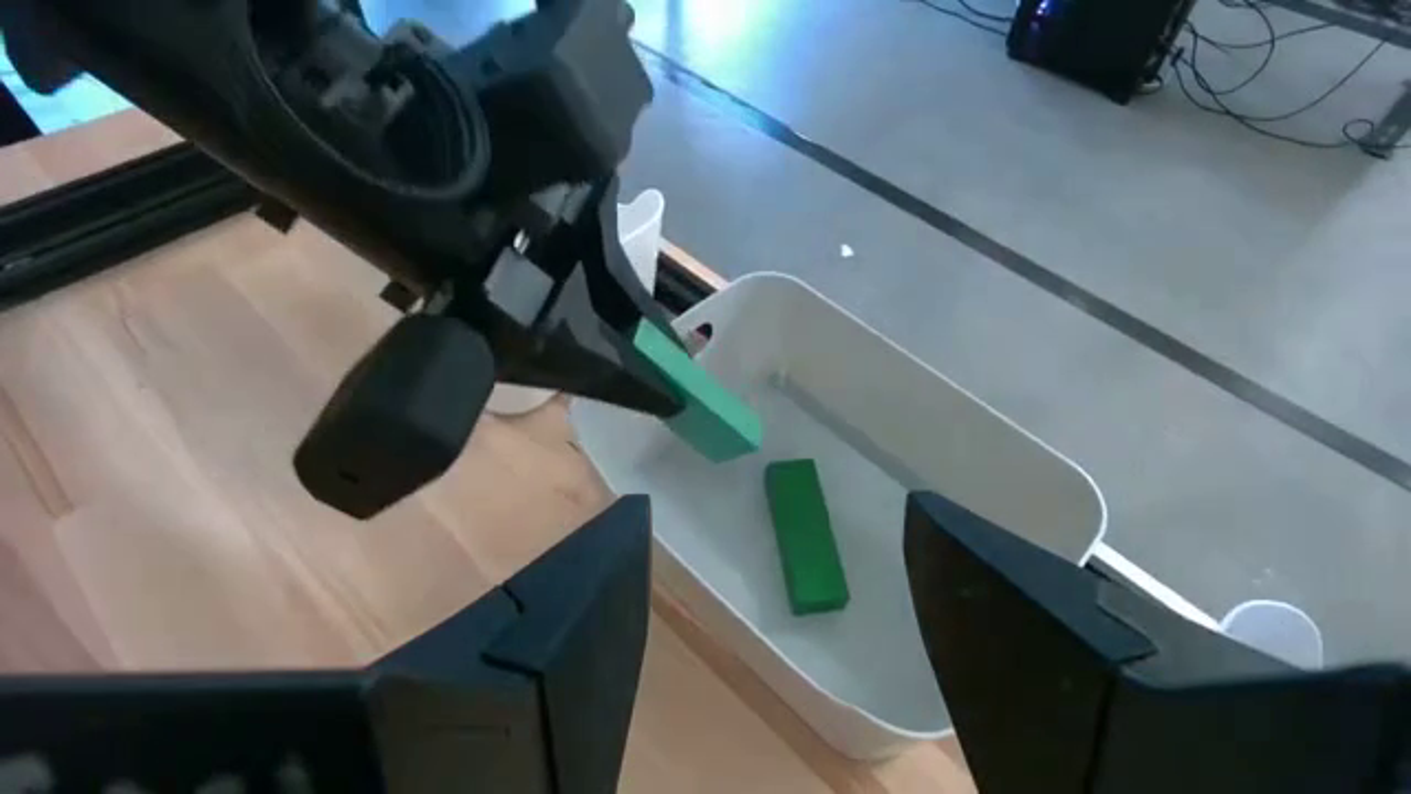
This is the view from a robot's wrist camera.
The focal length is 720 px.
To pick up the green block seen at <816, 583>, how wide is it across? Give it in centimeters.

2.8

The length of the green block seen at <816, 583> is what? Give it in centimeters.

7.6

Compute the norm of the vector from the white bin seen at <865, 411> to the green block seen at <816, 583>. Give it in centimeters.

9.5

Guess how far the white bin seen at <865, 411> is from the lens. Give it in centimeters.

37.0

